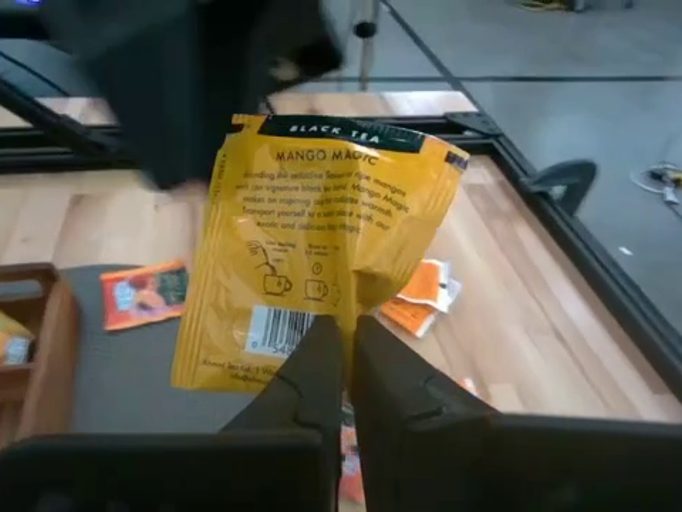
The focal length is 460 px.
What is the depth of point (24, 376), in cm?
31.6
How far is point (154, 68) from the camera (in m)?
0.105
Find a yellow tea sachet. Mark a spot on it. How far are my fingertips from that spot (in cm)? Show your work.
Where the fingertips would meet: at (339, 337), depth ≈ 10.9 cm
Yellow tea sachet: at (321, 256), depth ≈ 11.0 cm
Forward = object depth - fingertip depth = 11.0 - 10.9 = 0.1 cm
Right of the fingertips ≈ -0.4 cm
Down from the fingertips ≈ -1.9 cm
Straight-line distance = sqrt(forward^2 + right^2 + down^2) = sqrt(0.1^2 + (-0.4)^2 + (-1.9)^2) = 1.9 cm
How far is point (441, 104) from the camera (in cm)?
71.2
